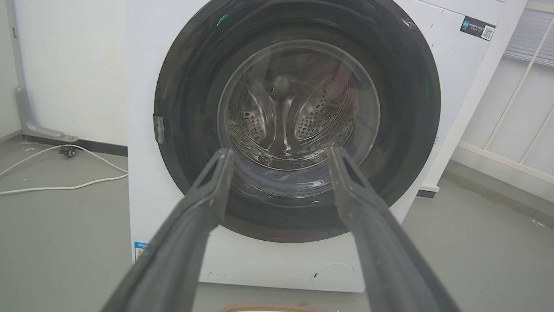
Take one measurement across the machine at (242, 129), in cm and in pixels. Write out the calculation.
True size ≈ 59.9 cm
Edges: (129, 129), (448, 129)
Size in pixels = 448 - 129 = 319 px
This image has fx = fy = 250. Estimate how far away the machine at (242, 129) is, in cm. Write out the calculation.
Distance from the camera = focal length · true size / size in pixels = 250 · 59.9 / 319 = 46.9 cm
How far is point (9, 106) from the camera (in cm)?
90.1
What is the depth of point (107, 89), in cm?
96.2
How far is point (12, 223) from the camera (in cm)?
67.1
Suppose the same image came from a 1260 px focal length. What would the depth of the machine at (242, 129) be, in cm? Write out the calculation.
Distance from the camera = focal length · true size / size in pixels = 1260 · 59.9 / 319 = 236.6 cm
